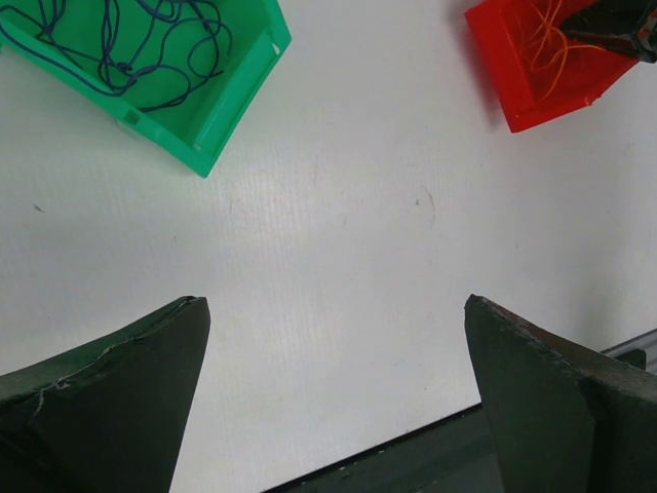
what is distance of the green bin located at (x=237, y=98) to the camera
304 mm
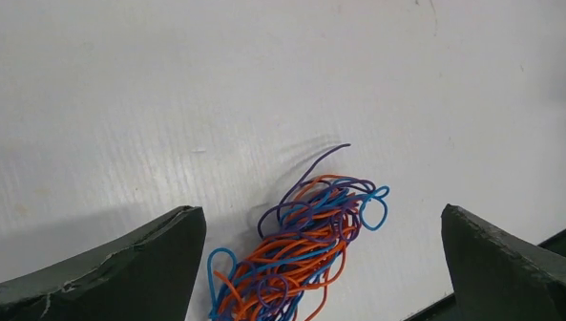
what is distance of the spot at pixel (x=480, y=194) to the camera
336 mm
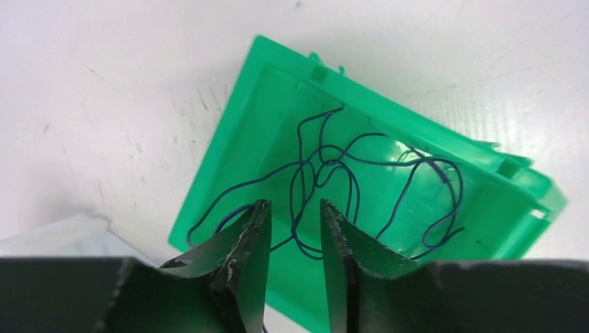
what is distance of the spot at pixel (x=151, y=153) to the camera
251 mm
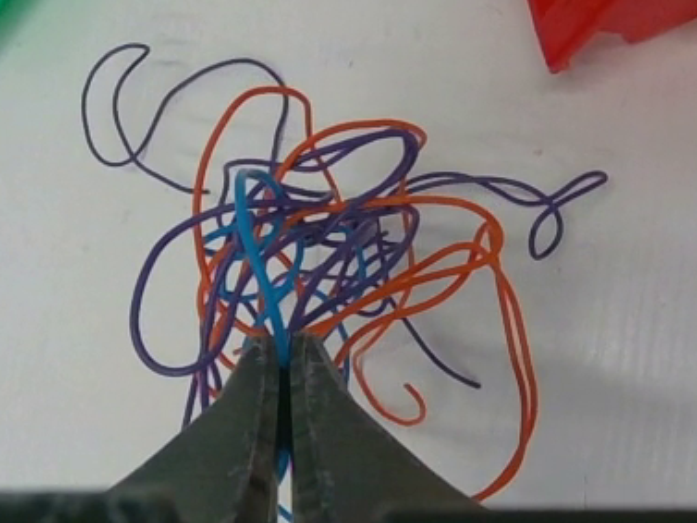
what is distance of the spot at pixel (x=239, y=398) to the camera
107 mm
